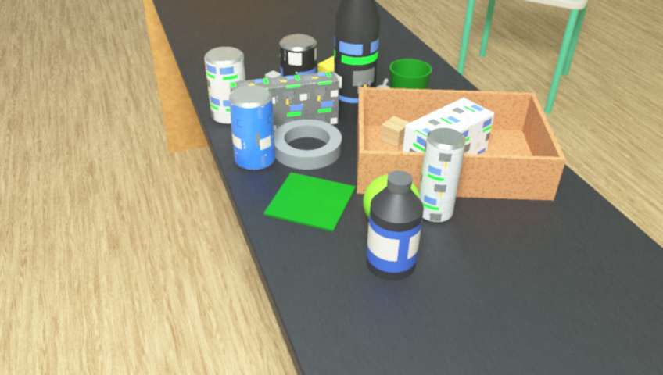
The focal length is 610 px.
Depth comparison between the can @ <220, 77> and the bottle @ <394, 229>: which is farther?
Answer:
the can
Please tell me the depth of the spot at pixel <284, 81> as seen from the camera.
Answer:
1035 mm
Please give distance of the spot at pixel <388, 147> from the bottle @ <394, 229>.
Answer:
318 mm
